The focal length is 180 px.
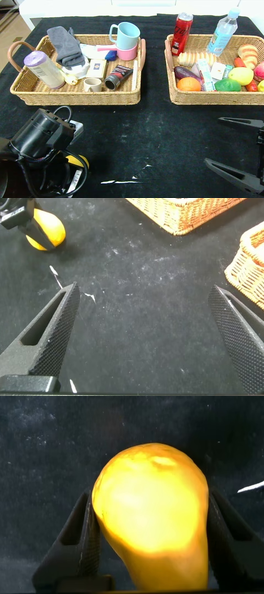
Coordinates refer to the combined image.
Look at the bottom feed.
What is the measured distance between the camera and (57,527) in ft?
0.504

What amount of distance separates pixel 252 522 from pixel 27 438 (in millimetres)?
183

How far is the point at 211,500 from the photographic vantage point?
3.88 inches

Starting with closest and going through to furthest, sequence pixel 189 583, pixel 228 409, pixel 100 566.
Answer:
pixel 189 583 < pixel 228 409 < pixel 100 566

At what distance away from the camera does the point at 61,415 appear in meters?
0.110

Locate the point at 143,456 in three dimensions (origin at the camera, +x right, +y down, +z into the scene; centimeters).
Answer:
(0.6, -1.9, 9.0)

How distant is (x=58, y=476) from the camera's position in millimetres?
131

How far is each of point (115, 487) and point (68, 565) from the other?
0.129 feet

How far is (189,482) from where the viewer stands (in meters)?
0.087

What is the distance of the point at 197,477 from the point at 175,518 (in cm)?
2.9

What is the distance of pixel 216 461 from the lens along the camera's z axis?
0.122 m

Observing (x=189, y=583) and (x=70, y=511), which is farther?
(x=70, y=511)

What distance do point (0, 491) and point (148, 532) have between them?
12.7cm

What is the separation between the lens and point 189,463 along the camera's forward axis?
96 mm

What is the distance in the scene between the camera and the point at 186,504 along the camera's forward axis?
0.270 feet

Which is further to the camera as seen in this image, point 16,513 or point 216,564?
point 16,513

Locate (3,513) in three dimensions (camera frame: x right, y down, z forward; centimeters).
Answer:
(-10.8, 1.5, 14.9)

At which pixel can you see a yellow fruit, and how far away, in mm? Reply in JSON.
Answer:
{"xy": [150, 514], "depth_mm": 79}
